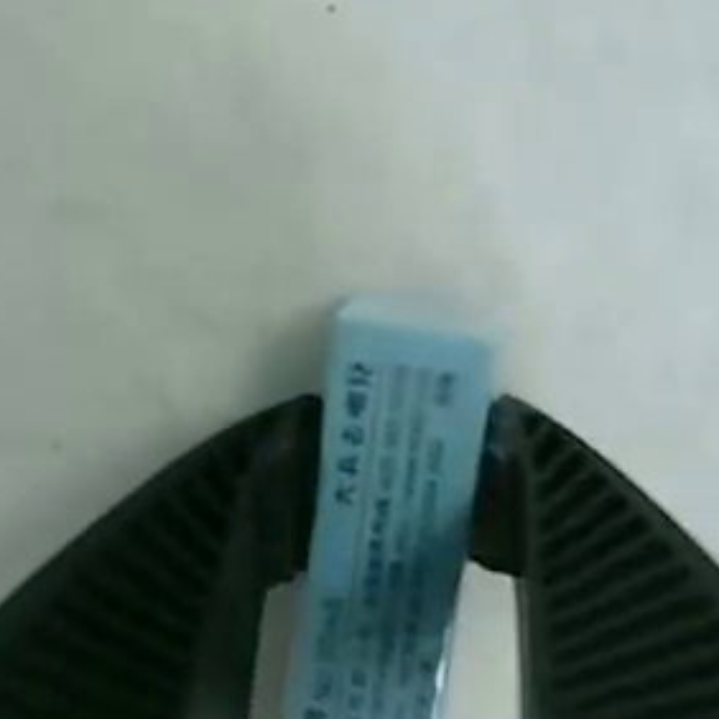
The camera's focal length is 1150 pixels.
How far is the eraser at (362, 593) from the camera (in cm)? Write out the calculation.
Actual span ≈ 1.6 cm
Edges: (306, 586), (455, 605)
Apparent span = √((455 - 306)² + (605 - 586)²) = 150 px
Distance from the camera = focal length · actual span / apparent span = 1150 · 1.6 / 150 = 12.3 cm
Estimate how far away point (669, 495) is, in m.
0.153
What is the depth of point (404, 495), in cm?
12.3
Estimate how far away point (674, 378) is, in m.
0.151
